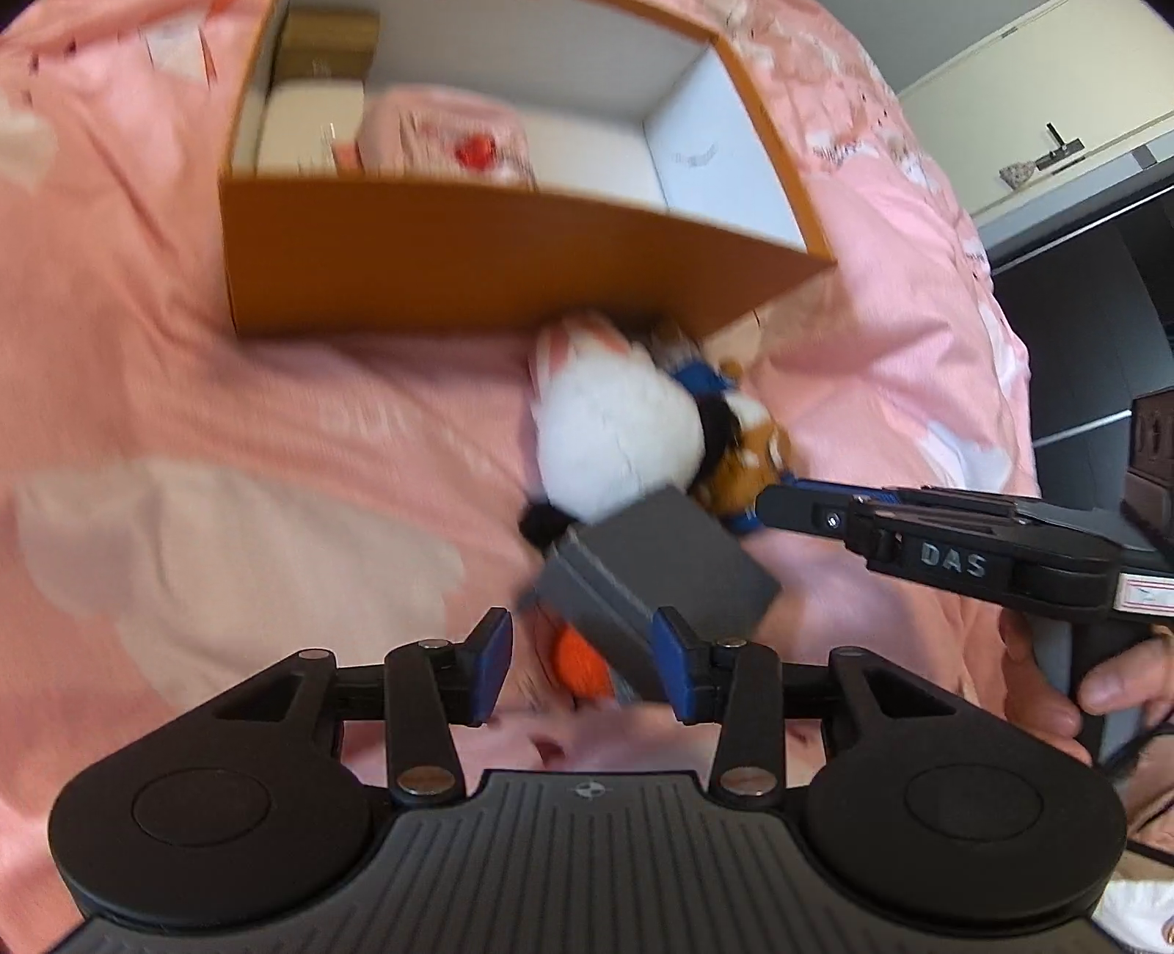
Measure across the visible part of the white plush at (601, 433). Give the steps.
Real size ≈ 7.9 cm
Edge pixels: (537, 457), (693, 400)
Size in the image = √((693 - 537)² + (457 - 400)²) = 166 px
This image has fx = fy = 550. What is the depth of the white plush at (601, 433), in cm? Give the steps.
Depth = focal length · real size / size in the image = 550 · 7.9 / 166 = 26.2 cm
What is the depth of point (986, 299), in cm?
55.1
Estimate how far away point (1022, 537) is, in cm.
12.5
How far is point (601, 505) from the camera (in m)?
0.25
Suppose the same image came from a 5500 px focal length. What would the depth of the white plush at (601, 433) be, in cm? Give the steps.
Depth = focal length · real size / size in the image = 5500 · 7.9 / 166 = 261.7 cm
